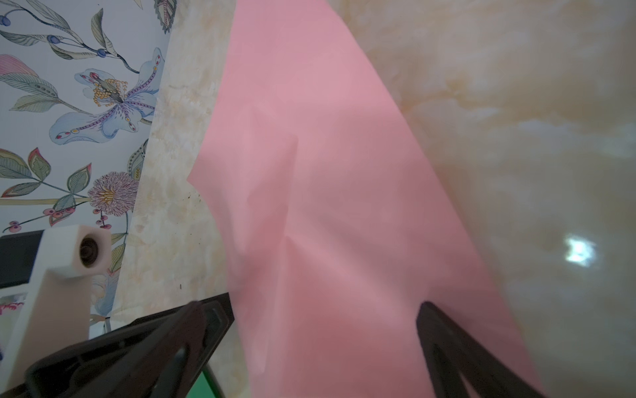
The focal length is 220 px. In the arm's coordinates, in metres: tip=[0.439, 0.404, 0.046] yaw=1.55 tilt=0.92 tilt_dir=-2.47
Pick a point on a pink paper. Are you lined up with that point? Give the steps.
Pink paper: pixel (310, 172)
Going straight down, the gripper lands at: (346, 304)
Error right in the image ≈ -0.017 m
Error up in the image ≈ 0.067 m
Image right, in the arm's axes = (cos(yaw), sin(yaw)) = (cos(1.55), sin(1.55)) = (0.021, 1.000)
Image up, in the arm's axes = (-sin(yaw), cos(yaw)) = (-1.000, 0.021)
Move = error right * image right + error up * image up = -0.017 * (0.021, 1.000) + 0.067 * (-1.000, 0.021) = (-0.067, -0.016) m
Goal = tip + move = (0.439, 0.404) + (-0.067, -0.016) = (0.372, 0.388) m
Length of the move = sqrt((-0.067)^2 + (-0.016)^2) = 0.069 m
Lined up (within 0.02 m)? 0.069 >= 0.02, so no
